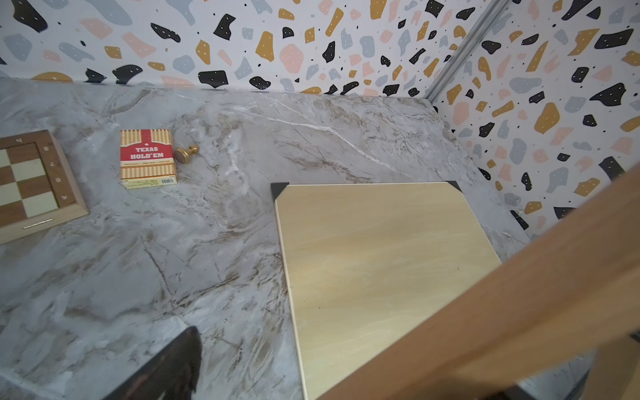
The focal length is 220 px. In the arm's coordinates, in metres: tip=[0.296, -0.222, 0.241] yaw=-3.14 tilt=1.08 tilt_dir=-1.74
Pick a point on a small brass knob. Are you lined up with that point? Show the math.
Small brass knob: pixel (185, 152)
Where the gripper would land if lowered vertically: (259, 355)
Offset right in the image ≈ -0.153 m
Offset up in the image ≈ 0.256 m
Image right, in the arm's axes = (cos(yaw), sin(yaw)) = (cos(-3.14), sin(-3.14)) = (-1.000, -0.002)
Image up, in the arm's axes = (-sin(yaw), cos(yaw)) = (0.002, -1.000)
Move = offset right · image right + offset up · image up = -0.153 · (-1.000, -0.002) + 0.256 · (0.002, -1.000) = (0.154, -0.256) m
Target = tip + move = (0.296, -0.222) + (0.154, -0.256) = (0.450, -0.478) m
Length of the move = √(0.154² + (-0.256)²) = 0.299 m
Lined up (within 0.02 m)? 0.299 ≥ 0.02, so no
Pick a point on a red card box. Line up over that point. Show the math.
Red card box: pixel (147, 157)
Where the gripper would land if lowered vertically: (259, 355)
Offset right in the image ≈ -0.198 m
Offset up in the image ≈ 0.232 m
Image right, in the arm's axes = (cos(yaw), sin(yaw)) = (cos(-3.14), sin(-3.14)) = (-1.000, -0.002)
Image up, in the arm's axes = (-sin(yaw), cos(yaw)) = (0.002, -1.000)
Move = offset right · image right + offset up · image up = -0.198 · (-1.000, -0.002) + 0.232 · (0.002, -1.000) = (0.198, -0.232) m
Target = tip + move = (0.296, -0.222) + (0.198, -0.232) = (0.494, -0.454) m
Length of the move = √(0.198² + (-0.232)²) = 0.305 m
Lined up already (within 0.02 m)? 0.305 ≥ 0.02, so no
